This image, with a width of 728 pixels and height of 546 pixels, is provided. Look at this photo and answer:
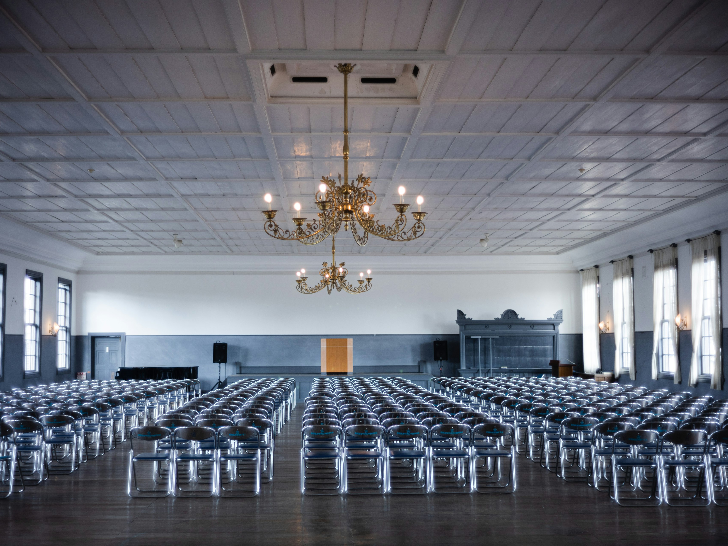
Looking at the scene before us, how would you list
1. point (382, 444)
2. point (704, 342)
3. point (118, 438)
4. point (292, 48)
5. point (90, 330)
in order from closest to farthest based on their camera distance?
point (292, 48)
point (382, 444)
point (118, 438)
point (704, 342)
point (90, 330)

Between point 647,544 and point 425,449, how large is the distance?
2.97 m

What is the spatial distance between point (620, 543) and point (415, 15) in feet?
18.4

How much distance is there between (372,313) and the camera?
24277 millimetres

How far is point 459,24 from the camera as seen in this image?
6.06 metres

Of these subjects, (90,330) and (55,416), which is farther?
(90,330)

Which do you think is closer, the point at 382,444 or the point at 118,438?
the point at 382,444

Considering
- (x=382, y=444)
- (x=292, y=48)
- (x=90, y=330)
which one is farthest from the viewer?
(x=90, y=330)

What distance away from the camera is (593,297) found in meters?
22.6

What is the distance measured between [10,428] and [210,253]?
16196 mm

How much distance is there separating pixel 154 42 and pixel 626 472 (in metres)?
8.42

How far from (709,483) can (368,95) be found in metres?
6.61

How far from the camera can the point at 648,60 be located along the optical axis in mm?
6913

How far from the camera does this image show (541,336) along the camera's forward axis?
76.3 feet

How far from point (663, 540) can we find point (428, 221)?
1220 centimetres

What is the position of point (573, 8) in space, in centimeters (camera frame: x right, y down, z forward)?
(211, -267, 582)

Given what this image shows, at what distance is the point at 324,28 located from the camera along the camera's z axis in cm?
616

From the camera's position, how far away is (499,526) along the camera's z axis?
19.8 ft

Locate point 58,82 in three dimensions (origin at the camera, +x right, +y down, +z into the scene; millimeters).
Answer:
(-3936, -2453, 7321)

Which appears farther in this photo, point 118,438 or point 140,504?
point 118,438

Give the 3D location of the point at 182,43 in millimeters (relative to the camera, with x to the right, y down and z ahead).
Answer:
(-2049, -2590, 6429)

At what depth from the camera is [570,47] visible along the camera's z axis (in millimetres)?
6627

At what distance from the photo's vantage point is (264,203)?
14756mm
